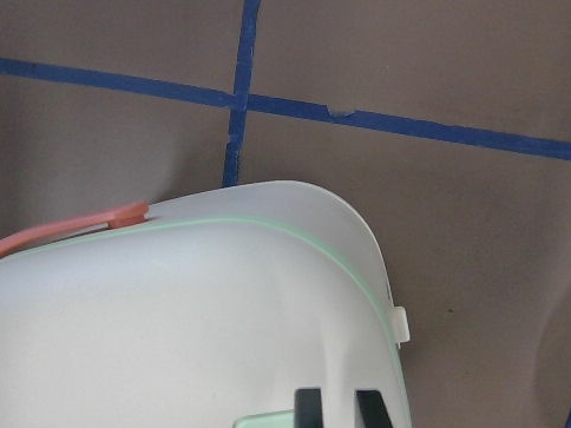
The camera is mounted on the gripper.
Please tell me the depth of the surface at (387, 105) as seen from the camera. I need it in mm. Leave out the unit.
322
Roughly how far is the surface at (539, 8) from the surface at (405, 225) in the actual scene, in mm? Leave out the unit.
142
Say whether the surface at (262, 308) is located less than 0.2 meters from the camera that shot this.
Yep
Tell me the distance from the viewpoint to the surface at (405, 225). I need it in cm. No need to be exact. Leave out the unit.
33
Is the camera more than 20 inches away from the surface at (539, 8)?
Nope
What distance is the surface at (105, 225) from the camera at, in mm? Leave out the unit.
219
